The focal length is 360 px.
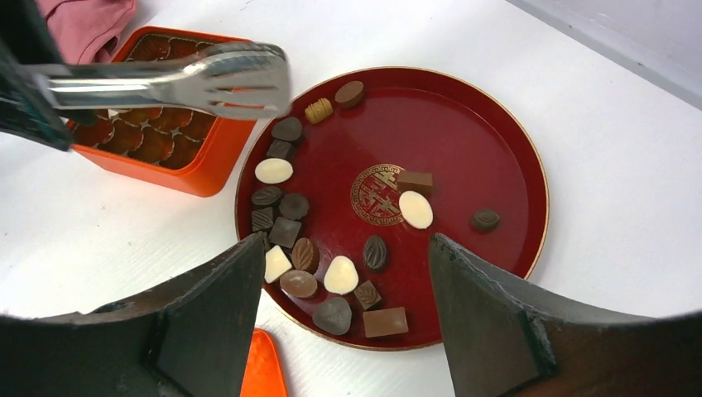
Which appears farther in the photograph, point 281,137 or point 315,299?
point 281,137

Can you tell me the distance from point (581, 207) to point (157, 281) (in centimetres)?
43.0

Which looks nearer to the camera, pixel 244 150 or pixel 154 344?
pixel 154 344

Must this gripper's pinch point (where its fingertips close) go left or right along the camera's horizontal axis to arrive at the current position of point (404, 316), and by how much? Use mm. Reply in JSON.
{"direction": "right", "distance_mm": 48}

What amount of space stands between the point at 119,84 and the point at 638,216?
433 mm

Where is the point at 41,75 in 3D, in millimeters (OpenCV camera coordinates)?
(-182, -73, 210)

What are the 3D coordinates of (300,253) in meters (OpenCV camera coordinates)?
(-0.046, 0.051, 0.340)

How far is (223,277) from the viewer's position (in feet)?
0.32

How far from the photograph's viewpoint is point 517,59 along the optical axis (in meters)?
0.42

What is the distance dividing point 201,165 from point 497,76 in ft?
1.14

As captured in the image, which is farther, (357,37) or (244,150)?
(357,37)

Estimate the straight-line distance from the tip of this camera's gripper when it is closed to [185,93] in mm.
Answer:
150

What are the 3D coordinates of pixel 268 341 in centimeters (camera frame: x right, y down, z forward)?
(-7.3, 12.9, 32.5)

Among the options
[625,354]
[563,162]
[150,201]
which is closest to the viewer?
[625,354]

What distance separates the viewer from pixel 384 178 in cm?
37.7

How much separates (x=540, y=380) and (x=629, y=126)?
16.23 inches

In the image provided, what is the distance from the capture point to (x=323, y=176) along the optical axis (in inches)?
15.28

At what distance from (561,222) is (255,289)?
313mm

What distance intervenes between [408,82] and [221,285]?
373 mm

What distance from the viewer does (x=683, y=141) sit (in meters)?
0.35

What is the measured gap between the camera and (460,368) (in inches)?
4.18

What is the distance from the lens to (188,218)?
15.56 inches

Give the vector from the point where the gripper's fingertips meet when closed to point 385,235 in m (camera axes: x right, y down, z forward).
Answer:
(0.037, 0.018, 0.201)

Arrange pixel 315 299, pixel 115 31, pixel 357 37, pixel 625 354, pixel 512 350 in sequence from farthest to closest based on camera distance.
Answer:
pixel 115 31 → pixel 357 37 → pixel 315 299 → pixel 512 350 → pixel 625 354

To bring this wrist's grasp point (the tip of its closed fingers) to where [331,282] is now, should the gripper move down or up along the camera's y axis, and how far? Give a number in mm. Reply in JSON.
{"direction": "down", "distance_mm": 58}

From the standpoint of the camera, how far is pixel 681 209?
0.33 metres

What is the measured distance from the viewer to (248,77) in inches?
8.75
